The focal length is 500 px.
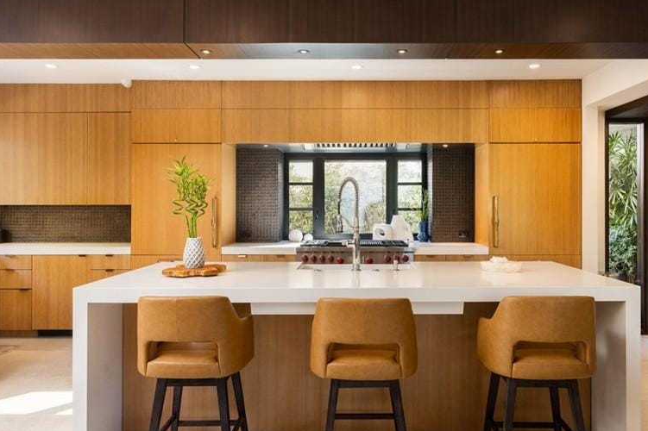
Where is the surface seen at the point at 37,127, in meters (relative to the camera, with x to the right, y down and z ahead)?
(-2.85, -0.88, 5.22)

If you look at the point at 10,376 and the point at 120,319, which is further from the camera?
the point at 10,376

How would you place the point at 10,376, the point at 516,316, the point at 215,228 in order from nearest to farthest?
1. the point at 516,316
2. the point at 10,376
3. the point at 215,228

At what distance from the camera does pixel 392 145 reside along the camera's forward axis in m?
5.03

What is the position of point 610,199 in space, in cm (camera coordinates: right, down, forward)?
(306, -17, 518)

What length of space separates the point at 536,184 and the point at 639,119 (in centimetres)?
142

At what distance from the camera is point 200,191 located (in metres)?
2.75

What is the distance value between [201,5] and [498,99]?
119 inches

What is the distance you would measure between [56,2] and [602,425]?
12.2ft

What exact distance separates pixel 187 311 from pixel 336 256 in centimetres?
239

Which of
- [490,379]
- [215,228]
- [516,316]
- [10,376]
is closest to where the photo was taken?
[516,316]

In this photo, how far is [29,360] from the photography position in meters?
4.42

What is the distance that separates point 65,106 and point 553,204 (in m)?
4.89

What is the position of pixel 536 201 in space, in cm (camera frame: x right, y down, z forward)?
(203, -14, 468)

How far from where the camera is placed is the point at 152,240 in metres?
4.93

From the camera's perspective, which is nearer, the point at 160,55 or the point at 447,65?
the point at 160,55

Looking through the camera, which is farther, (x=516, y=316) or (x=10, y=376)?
(x=10, y=376)

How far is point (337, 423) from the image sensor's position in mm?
2756

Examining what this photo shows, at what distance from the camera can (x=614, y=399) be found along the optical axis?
96.9 inches

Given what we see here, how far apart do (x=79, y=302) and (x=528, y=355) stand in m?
2.14

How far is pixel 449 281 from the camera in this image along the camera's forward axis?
2.54 metres

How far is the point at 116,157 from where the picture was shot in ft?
17.1

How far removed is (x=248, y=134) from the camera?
4904 mm
